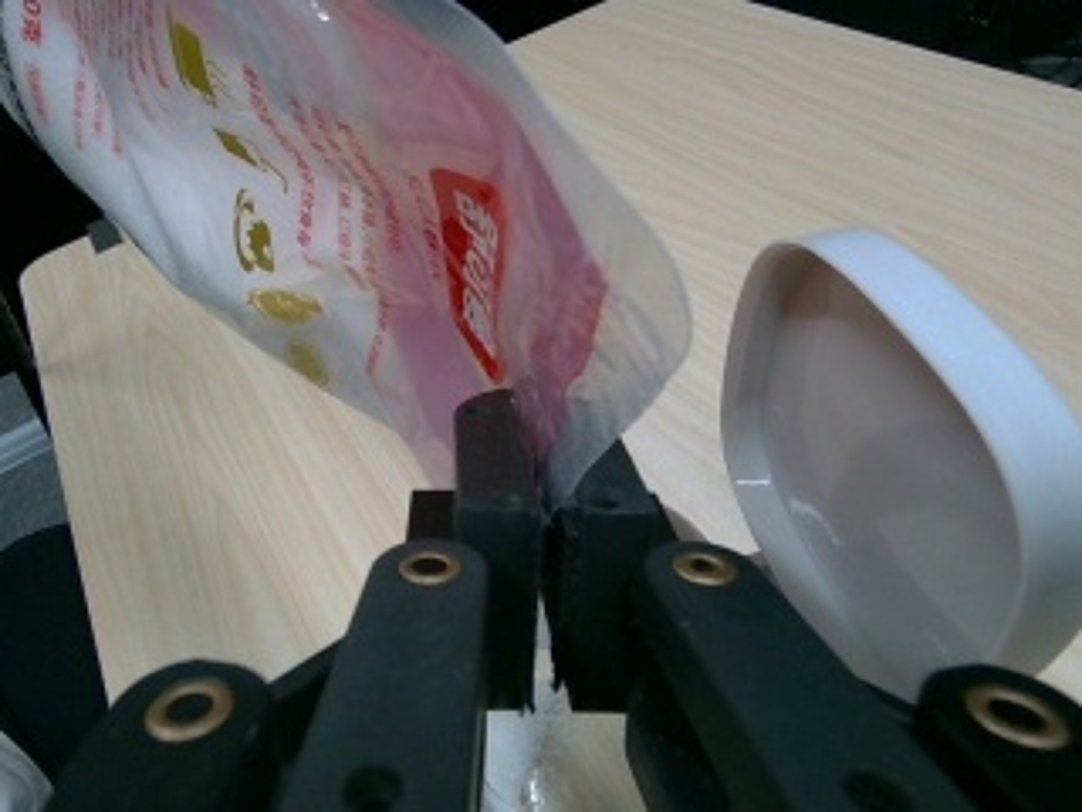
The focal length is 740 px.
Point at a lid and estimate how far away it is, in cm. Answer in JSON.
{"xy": [914, 465], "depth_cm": 10.7}
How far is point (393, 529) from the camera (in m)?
0.31
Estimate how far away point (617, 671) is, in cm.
8.2
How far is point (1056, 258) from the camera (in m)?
0.34
